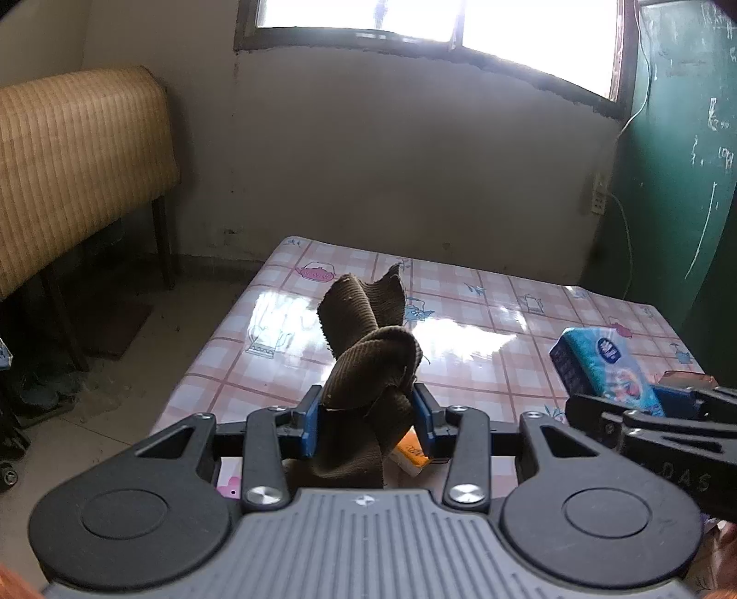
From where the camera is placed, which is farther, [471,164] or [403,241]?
[403,241]

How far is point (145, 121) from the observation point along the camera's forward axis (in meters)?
0.687

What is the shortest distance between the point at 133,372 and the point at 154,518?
40.10 inches

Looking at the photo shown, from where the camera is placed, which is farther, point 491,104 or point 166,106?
point 491,104

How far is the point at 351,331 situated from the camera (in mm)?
162

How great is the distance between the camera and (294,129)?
38.04 inches

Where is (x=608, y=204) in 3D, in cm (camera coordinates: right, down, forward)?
(90.1, -41.7, 101.1)

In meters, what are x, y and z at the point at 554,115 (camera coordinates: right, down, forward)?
(0.631, -0.679, 0.898)

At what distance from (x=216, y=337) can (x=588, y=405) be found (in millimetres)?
382

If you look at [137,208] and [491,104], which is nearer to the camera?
[137,208]

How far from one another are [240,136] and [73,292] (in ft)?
2.884

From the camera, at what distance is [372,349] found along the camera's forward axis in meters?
0.133

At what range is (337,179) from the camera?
3.489 feet

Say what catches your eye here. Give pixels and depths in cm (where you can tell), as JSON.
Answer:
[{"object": "woven headboard", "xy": [78, 175]}, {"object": "pink checked table", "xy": [484, 323], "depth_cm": 48.7}, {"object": "crumpled brown ribbed cloth", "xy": [369, 369], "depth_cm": 13.0}, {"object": "orange tissue pack", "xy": [412, 454]}, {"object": "green wall", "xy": [681, 184]}]

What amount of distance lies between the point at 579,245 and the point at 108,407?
1.680 m

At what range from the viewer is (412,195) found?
108.9 cm

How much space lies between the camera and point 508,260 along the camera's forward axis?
3.972 feet

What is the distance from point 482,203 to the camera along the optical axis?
3.592 feet
